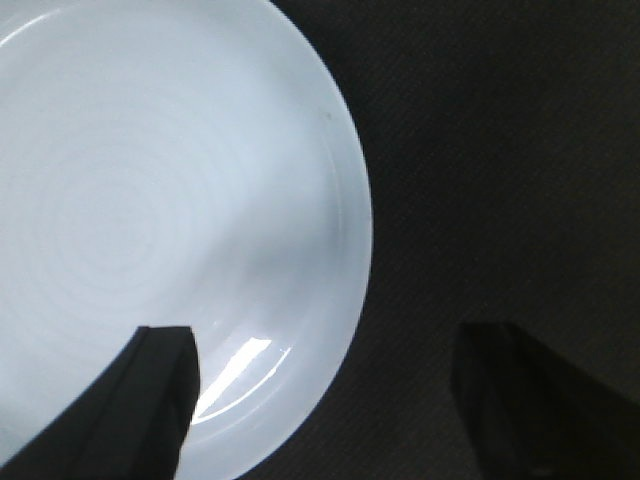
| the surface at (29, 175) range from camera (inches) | 6.6 |
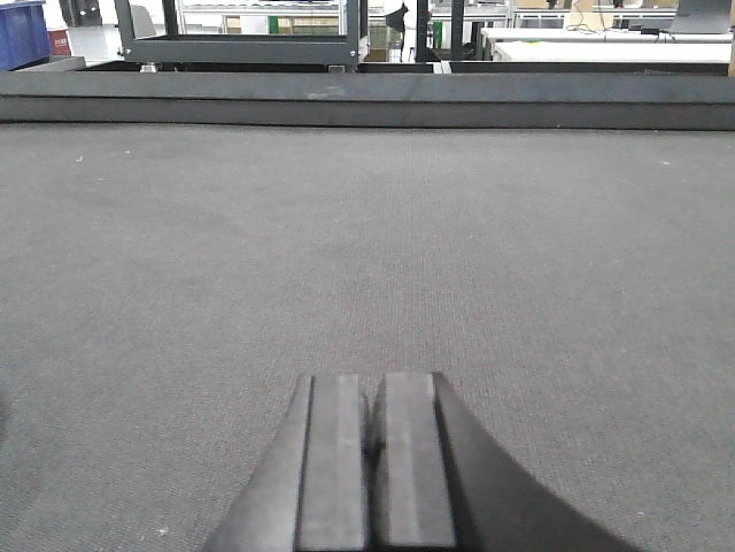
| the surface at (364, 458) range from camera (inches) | 3.4 |
